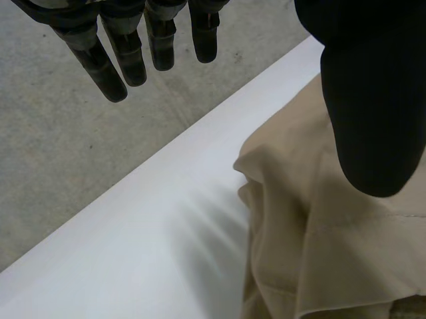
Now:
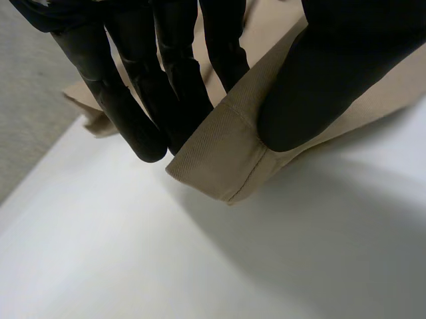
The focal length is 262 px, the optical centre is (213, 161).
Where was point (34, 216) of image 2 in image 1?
[47, 290]
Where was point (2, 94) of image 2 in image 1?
[55, 160]
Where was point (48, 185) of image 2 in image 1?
[68, 257]
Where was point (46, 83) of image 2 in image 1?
[93, 155]
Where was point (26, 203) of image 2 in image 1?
[44, 269]
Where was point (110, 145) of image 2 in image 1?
[132, 241]
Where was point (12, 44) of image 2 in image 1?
[76, 122]
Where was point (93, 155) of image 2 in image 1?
[116, 244]
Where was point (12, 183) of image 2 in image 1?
[38, 237]
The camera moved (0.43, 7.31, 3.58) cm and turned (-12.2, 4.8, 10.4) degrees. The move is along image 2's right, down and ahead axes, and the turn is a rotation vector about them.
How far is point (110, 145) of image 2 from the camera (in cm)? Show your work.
Match in image 1: (132, 241)
Lens distortion: small
Corrected for the turn = (132, 241) rotated by (12.2, -4.8, -10.4) degrees = (122, 199)
Disparity in y = 199 − 145 = 54 px
Pixels from centre = 199 − 161 = 38 px
Depth = (focal length × move down − pixels from centre × move ahead) ÷ disparity = (262 × 7.31 − 38 × 3.58) ÷ 54 = (1915.22 − 136.04) ÷ 54 = 1779.18 ÷ 54 = 32.9 cm
